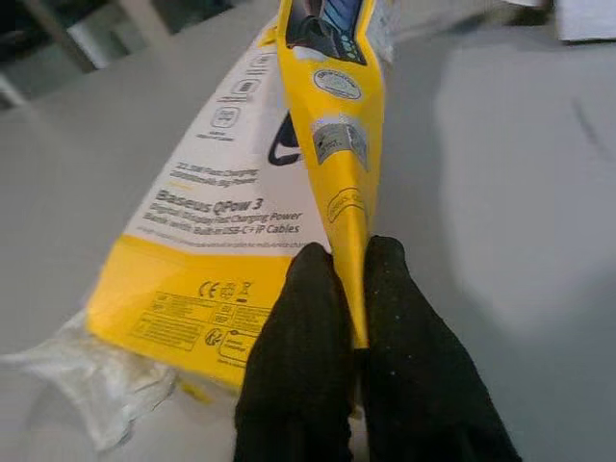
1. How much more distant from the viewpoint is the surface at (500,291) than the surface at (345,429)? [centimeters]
5.0 centimetres
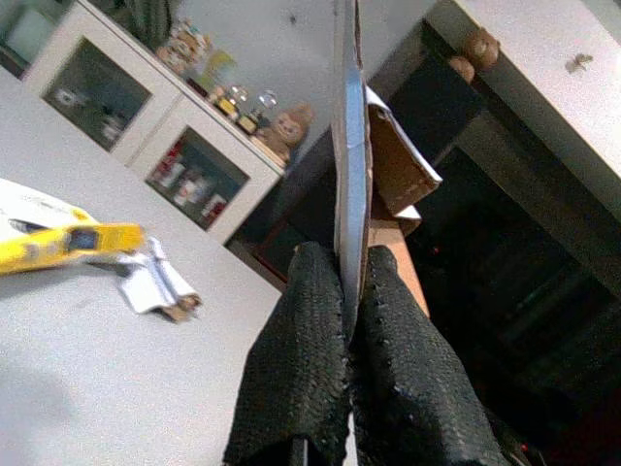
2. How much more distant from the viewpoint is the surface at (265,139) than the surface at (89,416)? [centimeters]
107.3 centimetres
